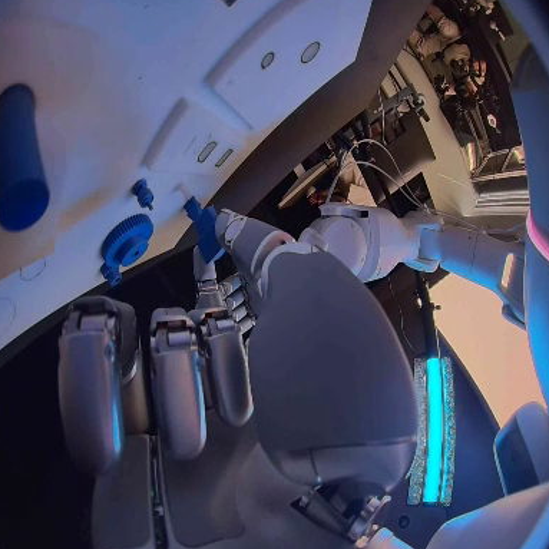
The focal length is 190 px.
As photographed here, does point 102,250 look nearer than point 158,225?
Yes

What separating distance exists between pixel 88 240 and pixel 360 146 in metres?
0.82

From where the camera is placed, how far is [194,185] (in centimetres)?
21.1

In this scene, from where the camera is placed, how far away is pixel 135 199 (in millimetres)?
141

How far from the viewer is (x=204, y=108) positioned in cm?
11.5

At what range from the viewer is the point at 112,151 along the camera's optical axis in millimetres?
82

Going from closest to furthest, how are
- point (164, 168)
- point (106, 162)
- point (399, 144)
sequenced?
point (106, 162) < point (164, 168) < point (399, 144)

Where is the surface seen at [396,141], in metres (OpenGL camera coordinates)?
(0.856, 0.743, -1.101)

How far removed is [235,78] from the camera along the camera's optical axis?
10.6cm

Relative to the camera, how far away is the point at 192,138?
5.10 inches

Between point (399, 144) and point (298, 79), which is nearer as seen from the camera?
point (298, 79)

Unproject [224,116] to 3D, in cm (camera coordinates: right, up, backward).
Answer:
(-3.9, 10.6, -13.9)

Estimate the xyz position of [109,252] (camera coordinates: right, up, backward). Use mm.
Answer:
(-158, 19, -144)

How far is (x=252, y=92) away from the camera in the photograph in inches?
5.23

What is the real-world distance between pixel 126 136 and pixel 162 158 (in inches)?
1.40

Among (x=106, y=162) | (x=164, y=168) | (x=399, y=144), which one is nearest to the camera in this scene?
(x=106, y=162)

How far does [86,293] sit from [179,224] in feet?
0.52

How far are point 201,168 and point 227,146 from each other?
0.03 metres

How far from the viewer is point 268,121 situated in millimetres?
198

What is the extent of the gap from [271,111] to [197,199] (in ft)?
0.46

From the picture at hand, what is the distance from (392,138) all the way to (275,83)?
4.642 ft

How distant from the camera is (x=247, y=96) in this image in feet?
0.44

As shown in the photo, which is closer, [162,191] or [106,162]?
[106,162]
